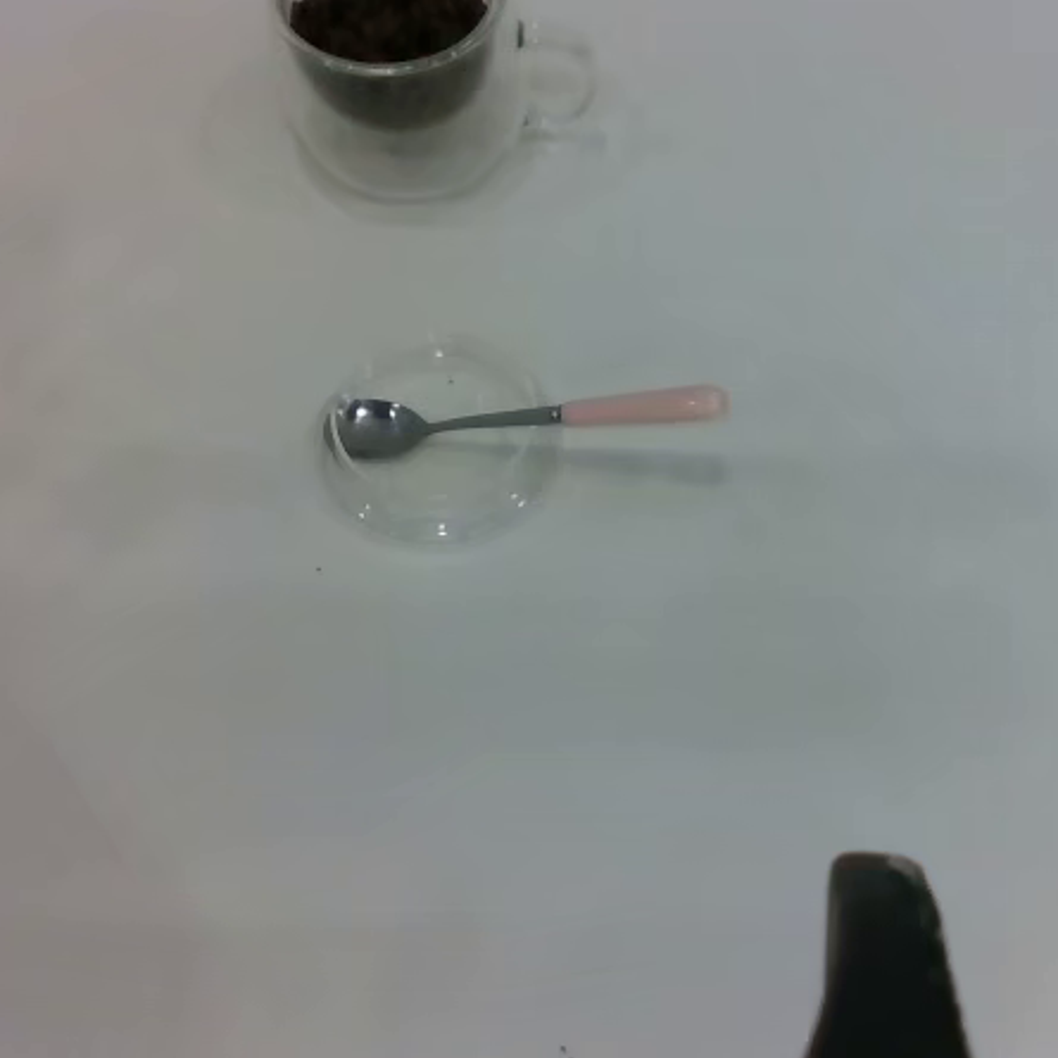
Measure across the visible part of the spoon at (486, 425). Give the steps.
True size ≈ 14.4 cm
Edge pixels: (326, 432), (723, 415)
Apparent size = √((723 − 326)² + (432 − 415)²) = 397 px
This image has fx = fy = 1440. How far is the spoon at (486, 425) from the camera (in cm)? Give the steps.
Distance from the camera = focal length × true size / apparent size = 1440 × 14.4 / 397 = 52.2 cm
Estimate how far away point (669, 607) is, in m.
0.504
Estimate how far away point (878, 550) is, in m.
0.518
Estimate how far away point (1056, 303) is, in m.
0.573
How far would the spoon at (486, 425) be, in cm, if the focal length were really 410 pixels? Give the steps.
Distance from the camera = focal length × true size / apparent size = 410 × 14.4 / 397 = 14.9 cm
